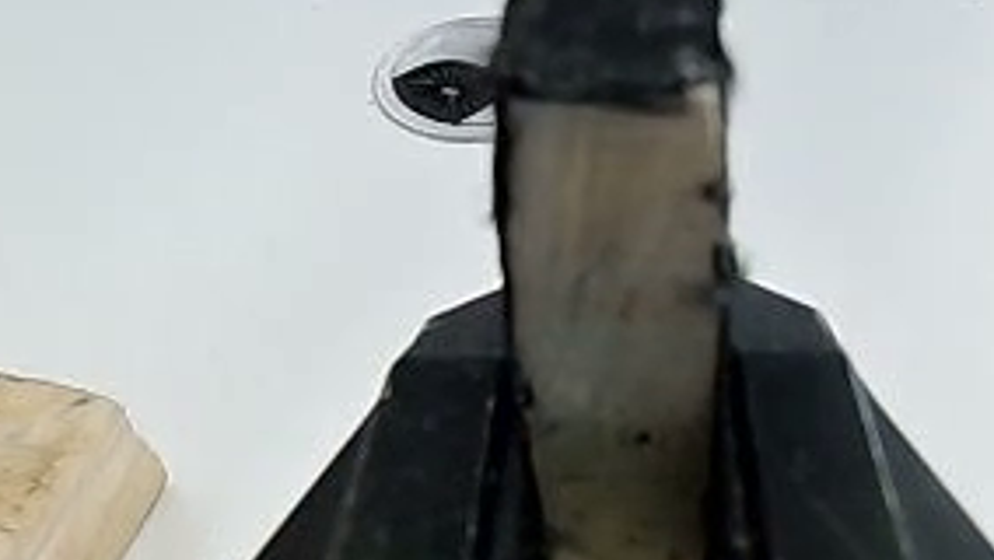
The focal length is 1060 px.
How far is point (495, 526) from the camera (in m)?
0.066
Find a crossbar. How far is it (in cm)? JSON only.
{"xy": [610, 253], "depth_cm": 6.4}
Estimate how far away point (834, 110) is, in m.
0.272
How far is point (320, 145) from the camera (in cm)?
26.4
